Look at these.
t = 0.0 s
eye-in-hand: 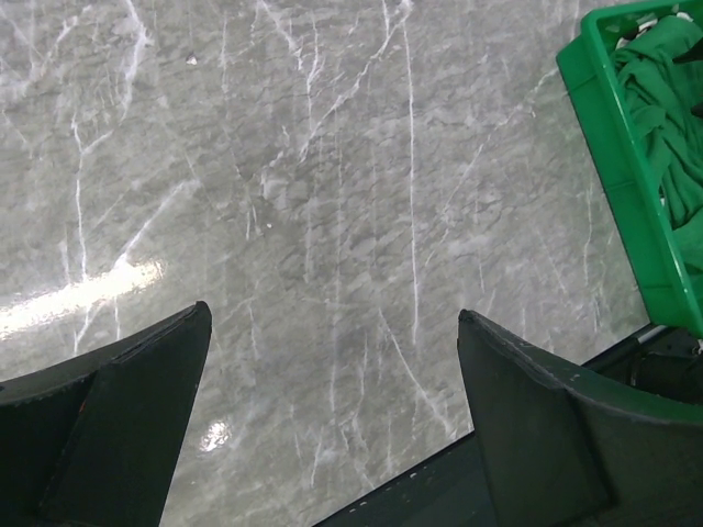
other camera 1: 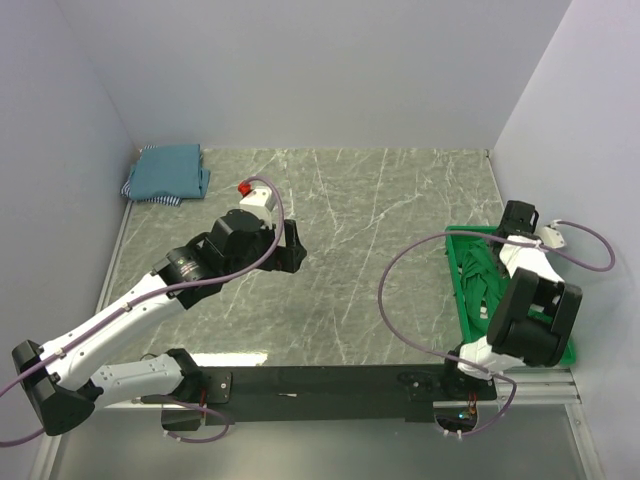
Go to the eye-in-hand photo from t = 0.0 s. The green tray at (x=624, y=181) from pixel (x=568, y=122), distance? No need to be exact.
93 millimetres

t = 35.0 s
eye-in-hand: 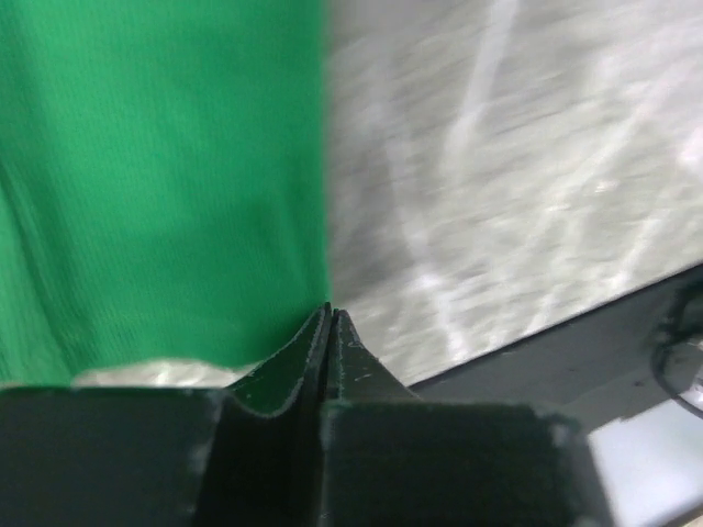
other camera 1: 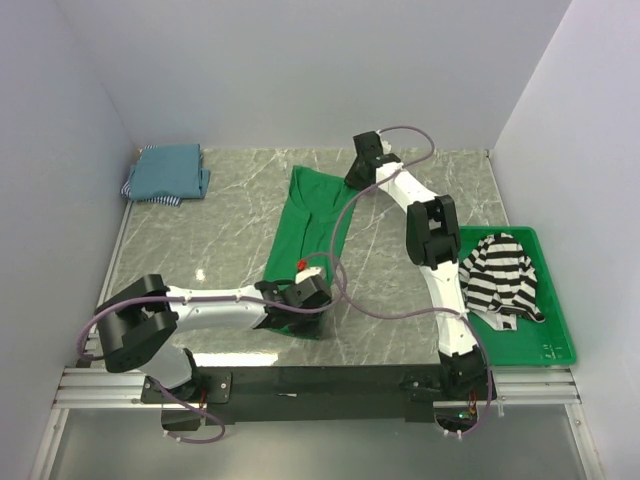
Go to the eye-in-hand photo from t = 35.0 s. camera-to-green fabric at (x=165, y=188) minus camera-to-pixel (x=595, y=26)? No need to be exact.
-22 millimetres

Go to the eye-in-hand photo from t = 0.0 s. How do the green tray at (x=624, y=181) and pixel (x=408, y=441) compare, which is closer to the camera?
Pixel (x=408, y=441)

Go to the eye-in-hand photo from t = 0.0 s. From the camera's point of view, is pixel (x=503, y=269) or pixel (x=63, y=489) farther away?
Pixel (x=503, y=269)

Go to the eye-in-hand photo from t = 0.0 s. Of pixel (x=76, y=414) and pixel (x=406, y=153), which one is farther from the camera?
Pixel (x=406, y=153)

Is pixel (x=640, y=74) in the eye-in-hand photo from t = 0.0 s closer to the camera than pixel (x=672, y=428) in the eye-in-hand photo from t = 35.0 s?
No

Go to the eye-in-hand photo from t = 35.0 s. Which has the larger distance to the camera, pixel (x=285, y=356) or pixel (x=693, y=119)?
Pixel (x=693, y=119)

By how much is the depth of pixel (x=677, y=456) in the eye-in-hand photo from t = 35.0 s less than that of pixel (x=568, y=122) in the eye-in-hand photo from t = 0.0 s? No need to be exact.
116 millimetres

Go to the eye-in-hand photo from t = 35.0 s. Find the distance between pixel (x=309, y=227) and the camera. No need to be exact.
146 millimetres

